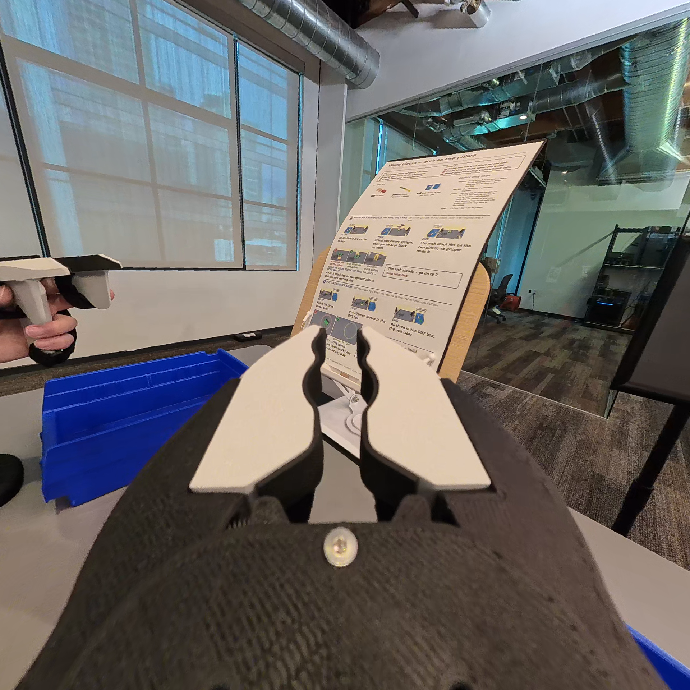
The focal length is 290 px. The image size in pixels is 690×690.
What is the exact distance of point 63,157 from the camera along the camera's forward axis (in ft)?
6.878

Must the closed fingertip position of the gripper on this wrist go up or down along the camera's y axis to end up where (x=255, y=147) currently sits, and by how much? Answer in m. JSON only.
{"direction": "up", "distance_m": 2.045}

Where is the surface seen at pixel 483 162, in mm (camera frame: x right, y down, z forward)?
(217, -285, 453)

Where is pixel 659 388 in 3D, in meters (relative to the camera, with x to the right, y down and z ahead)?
(0.629, 0.087, 0.579)

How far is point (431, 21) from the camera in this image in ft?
7.903

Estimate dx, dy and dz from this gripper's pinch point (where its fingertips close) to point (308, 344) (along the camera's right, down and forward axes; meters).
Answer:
(-0.013, 0.006, -0.032)

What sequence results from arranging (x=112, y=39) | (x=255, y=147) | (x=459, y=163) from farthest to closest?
1. (x=255, y=147)
2. (x=112, y=39)
3. (x=459, y=163)

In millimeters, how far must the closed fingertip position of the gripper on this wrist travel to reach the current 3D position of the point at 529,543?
107

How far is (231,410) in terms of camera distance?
83 mm

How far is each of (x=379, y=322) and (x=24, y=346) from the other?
42.9cm

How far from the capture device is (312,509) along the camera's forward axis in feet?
1.290

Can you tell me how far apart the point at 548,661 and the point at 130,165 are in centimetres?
330.0

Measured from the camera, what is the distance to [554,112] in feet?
13.630

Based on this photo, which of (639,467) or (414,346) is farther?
(639,467)

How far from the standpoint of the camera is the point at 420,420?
0.080m

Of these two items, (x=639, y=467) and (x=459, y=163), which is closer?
(x=459, y=163)

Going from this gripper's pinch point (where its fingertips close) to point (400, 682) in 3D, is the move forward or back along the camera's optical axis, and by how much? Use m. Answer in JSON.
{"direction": "back", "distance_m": 0.108}

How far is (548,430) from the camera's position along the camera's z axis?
1.944m

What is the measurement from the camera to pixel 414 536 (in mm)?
52

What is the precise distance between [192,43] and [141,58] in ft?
1.564

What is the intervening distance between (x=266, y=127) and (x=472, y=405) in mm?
3837

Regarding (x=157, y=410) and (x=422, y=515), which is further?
(x=157, y=410)

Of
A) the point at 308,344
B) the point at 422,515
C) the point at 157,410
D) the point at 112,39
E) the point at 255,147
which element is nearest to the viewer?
the point at 422,515

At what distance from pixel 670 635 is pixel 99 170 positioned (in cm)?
339.1

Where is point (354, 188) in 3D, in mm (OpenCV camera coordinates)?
(121, -1914, 3549)

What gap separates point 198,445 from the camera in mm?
73

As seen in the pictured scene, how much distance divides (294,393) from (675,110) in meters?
5.626
